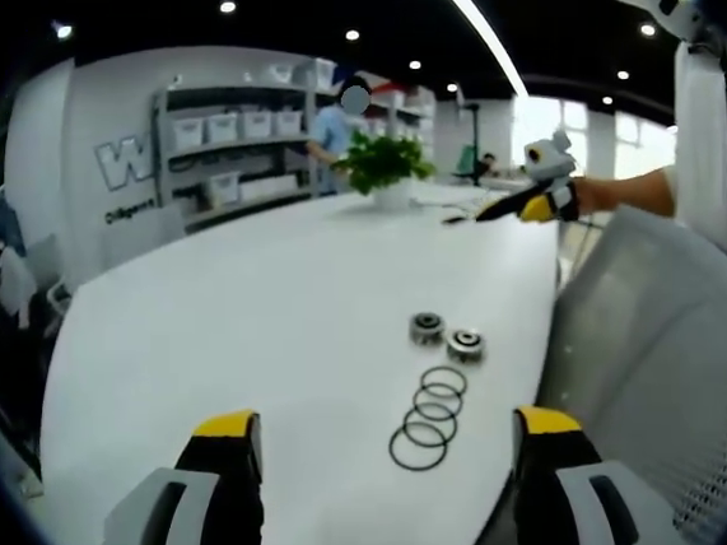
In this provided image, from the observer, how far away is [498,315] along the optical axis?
329 mm

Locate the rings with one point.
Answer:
[428, 415]

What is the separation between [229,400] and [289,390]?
6.3 cm

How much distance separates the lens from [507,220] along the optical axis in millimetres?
834

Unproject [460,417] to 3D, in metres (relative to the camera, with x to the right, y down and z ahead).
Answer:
(0.080, 0.121, 0.194)

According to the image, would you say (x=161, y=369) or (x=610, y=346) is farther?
(x=161, y=369)

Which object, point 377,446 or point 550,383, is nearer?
point 377,446

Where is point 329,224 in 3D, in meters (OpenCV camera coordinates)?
(-0.109, -0.151, 0.844)

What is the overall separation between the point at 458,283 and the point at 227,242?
0.674m

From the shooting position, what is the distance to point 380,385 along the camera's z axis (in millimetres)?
238

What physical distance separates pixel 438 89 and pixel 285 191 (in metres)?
3.941

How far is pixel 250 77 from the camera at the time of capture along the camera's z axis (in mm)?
1841

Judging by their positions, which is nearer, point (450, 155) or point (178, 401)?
point (178, 401)

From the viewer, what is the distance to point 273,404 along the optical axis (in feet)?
0.719

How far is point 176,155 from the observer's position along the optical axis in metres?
1.599

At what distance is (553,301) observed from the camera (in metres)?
0.349

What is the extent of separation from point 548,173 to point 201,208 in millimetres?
2673

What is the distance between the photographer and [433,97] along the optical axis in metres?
4.170
